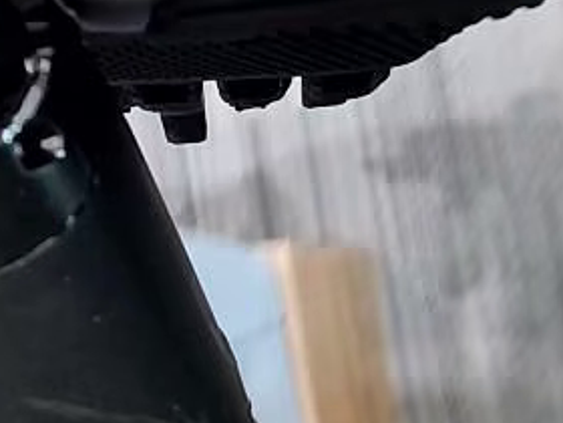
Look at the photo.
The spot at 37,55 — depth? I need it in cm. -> 6.0 cm
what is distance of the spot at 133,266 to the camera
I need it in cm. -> 7.1 cm
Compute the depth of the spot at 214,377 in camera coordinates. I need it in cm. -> 8.4 cm
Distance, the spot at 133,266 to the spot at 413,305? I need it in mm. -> 638 mm
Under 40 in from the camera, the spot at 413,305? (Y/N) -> Y
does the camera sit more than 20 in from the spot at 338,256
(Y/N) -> Y
